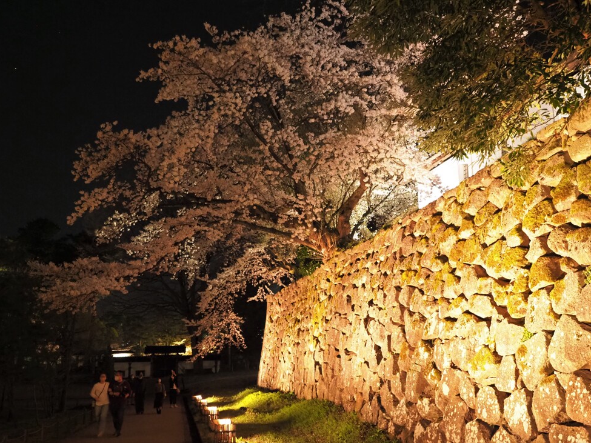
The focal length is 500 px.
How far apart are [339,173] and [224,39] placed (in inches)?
174

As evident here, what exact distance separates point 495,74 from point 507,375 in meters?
2.96

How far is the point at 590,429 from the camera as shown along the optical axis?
3.88 metres

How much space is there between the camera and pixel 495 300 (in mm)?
5265

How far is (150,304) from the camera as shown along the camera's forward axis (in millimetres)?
33291

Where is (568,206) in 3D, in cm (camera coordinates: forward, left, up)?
(452, -247, 14)

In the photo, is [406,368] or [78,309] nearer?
[406,368]

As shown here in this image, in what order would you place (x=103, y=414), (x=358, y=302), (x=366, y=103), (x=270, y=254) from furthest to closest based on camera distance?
1. (x=270, y=254)
2. (x=366, y=103)
3. (x=103, y=414)
4. (x=358, y=302)

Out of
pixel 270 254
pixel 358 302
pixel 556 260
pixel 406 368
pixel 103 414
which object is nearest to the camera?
pixel 556 260

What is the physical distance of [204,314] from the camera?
99.6ft

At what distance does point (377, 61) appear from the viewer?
14.1m

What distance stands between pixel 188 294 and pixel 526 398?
1226 inches

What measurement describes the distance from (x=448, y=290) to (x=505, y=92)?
8.13 ft

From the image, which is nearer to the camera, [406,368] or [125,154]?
[406,368]

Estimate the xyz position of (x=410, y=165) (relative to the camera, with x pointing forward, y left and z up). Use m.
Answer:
(12.92, -2.97, 1.44)

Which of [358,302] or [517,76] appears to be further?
[358,302]

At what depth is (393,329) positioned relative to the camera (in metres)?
7.56

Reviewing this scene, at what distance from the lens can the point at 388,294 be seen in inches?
310

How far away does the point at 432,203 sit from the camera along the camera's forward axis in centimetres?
725

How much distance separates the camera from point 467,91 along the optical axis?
17.4ft

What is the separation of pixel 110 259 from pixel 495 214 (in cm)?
2595

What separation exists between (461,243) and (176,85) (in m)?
8.61

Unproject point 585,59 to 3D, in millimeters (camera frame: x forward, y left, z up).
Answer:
(4259, -2471, 1383)
